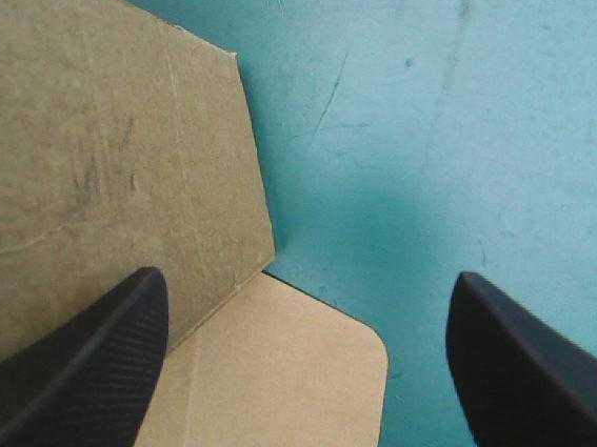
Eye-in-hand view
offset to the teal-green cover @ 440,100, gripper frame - right: 2.6 inches, then up: 0.6 inches, then forward: 6.0 inches
